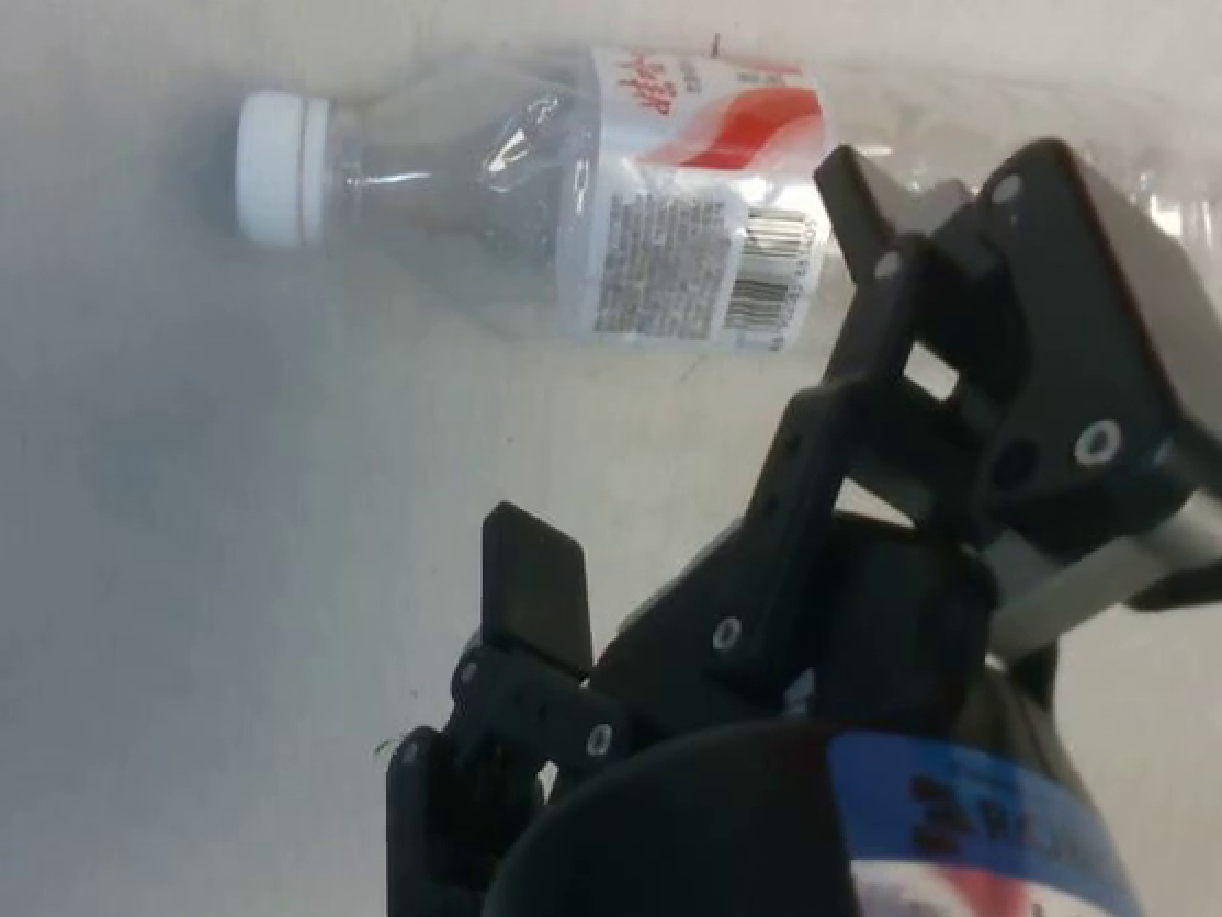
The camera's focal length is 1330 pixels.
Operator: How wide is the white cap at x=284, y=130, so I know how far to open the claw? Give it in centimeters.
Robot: 1.8
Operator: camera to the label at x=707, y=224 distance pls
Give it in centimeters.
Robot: 26.8
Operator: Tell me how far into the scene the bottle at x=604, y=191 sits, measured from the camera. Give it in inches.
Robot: 10.5
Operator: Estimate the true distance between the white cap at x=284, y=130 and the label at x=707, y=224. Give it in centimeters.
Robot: 9.0
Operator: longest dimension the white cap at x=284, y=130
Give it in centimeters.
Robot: 3.1
